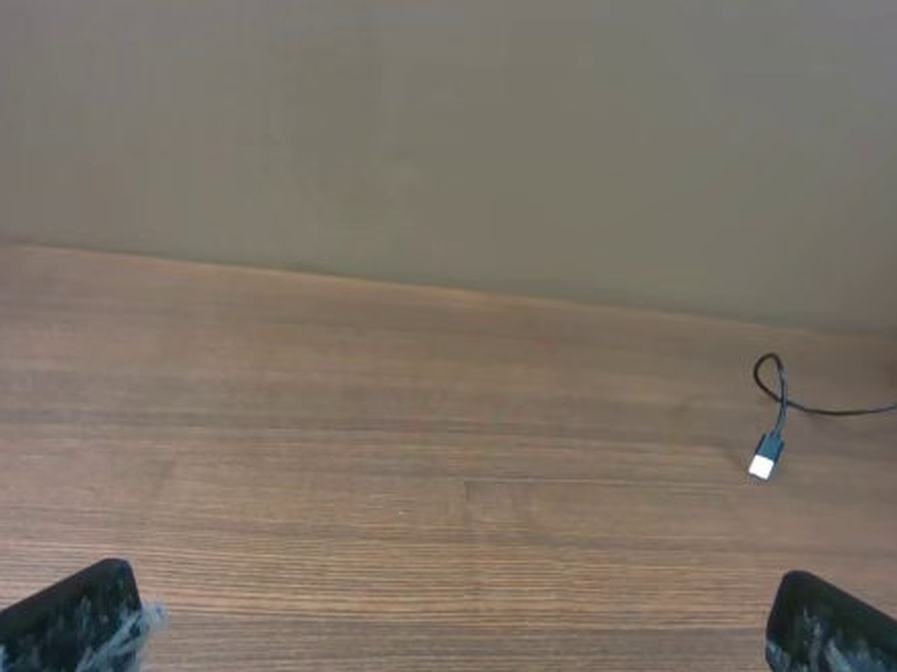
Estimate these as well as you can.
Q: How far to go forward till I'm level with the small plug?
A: Approximately 0.311 metres.
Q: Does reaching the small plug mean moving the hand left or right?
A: The small plug? right.
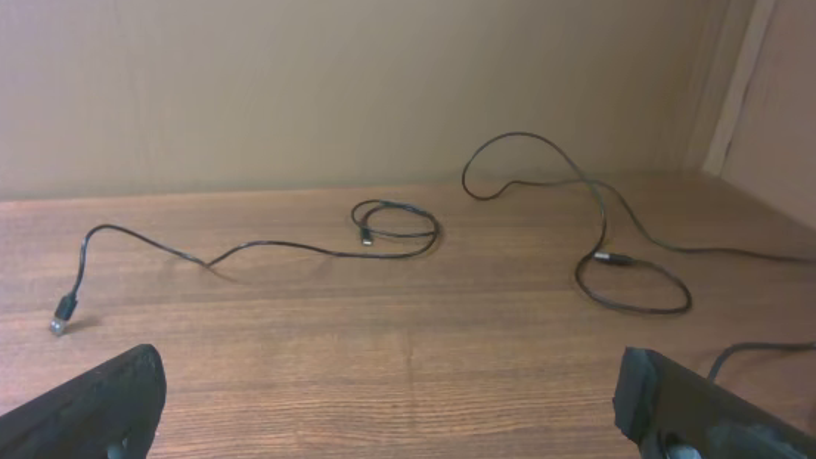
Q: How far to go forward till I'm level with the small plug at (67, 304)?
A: Approximately 0.236 metres.
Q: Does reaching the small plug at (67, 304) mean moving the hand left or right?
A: The small plug at (67, 304)? left.
